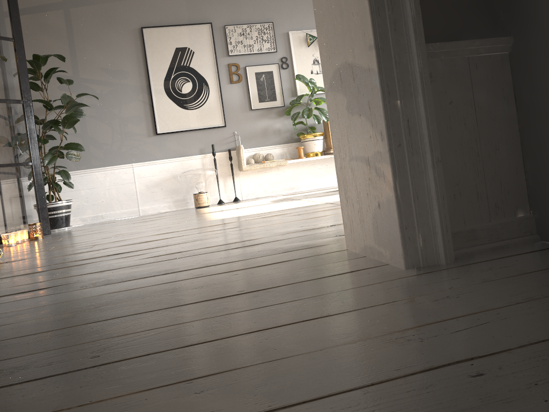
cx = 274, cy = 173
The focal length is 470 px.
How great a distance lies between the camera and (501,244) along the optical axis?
134 centimetres

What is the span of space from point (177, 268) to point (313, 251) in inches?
19.7

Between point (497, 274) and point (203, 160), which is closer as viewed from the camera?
point (497, 274)

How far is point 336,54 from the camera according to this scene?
4.94 feet

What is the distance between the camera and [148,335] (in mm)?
1011

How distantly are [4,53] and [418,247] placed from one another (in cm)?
414

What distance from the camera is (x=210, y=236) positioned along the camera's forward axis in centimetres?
256

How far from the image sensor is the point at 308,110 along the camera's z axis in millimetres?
5427

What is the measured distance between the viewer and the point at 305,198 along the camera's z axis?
446 centimetres

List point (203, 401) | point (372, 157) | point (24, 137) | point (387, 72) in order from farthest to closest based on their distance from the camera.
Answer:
point (24, 137) > point (372, 157) > point (387, 72) > point (203, 401)

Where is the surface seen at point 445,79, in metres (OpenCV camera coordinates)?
(0.48, -0.26, 1.34)

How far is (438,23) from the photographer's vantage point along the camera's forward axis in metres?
1.34

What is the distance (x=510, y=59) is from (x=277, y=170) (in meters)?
4.41

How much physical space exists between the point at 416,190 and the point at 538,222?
1.34 ft

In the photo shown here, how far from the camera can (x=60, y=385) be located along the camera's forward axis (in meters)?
0.80

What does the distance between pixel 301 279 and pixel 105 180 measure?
4.44 metres

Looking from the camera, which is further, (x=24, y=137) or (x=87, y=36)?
(x=87, y=36)

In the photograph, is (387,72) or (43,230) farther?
(43,230)

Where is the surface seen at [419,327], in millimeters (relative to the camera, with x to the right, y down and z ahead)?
(256, 271, 837)

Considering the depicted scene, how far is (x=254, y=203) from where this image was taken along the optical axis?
481 centimetres

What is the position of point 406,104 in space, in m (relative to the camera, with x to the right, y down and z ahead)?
(0.35, -0.18, 1.26)

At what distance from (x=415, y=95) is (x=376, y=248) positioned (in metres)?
0.46

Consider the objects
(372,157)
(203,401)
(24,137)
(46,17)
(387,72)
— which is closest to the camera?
(203,401)
